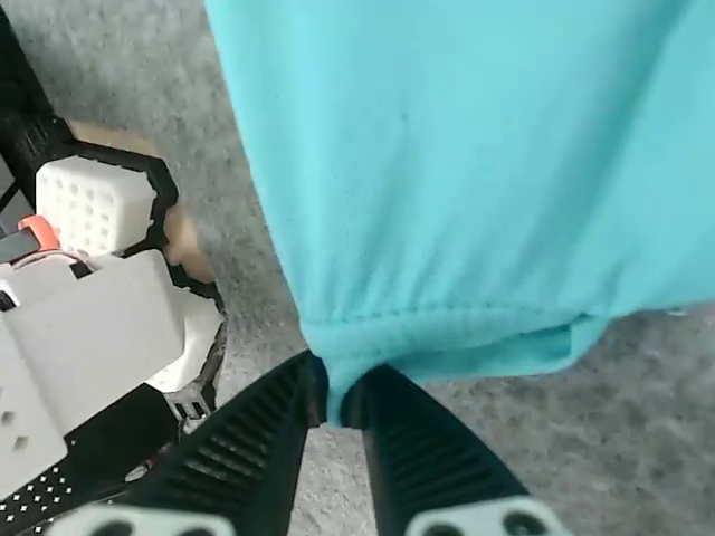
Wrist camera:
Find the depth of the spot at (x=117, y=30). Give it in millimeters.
about 172 mm
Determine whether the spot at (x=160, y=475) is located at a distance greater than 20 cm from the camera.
no
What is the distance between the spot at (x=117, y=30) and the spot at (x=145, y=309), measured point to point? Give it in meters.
about 0.100 m
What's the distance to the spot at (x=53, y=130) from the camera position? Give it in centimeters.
about 21.2 cm
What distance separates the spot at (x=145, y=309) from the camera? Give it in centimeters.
about 19.8 cm
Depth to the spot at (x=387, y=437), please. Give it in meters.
about 0.098 m
